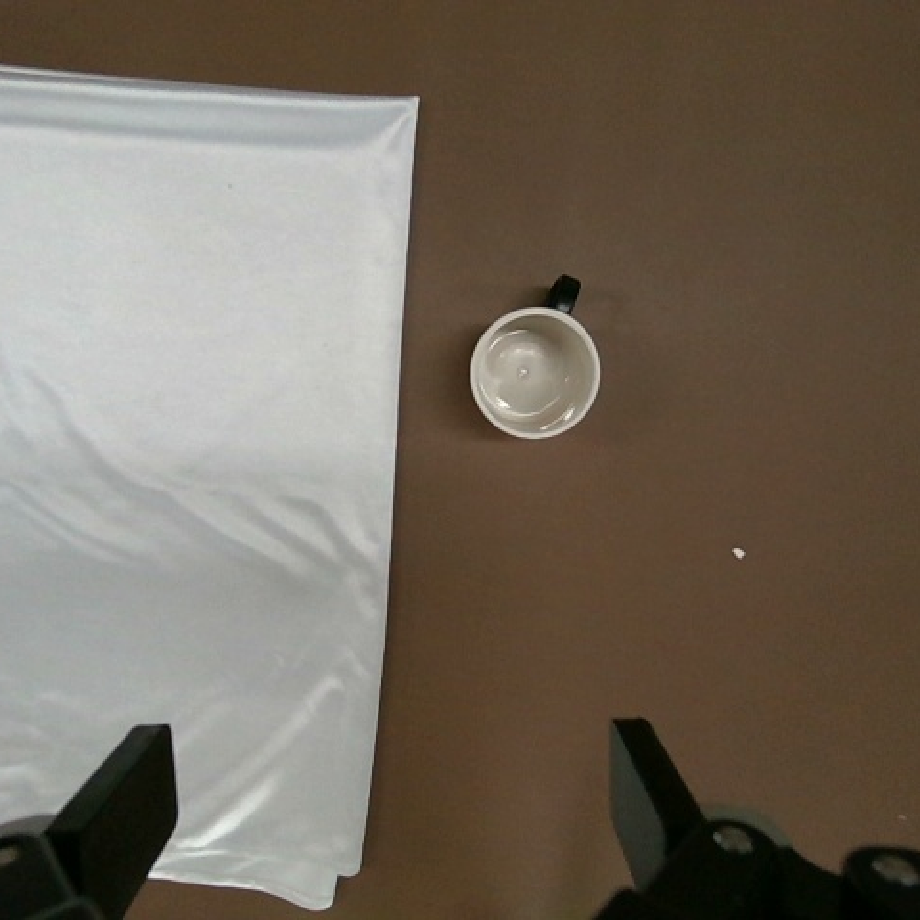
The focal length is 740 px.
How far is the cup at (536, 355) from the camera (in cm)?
59.3
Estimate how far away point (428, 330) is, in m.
0.619
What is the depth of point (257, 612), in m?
0.649
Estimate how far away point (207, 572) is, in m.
0.644
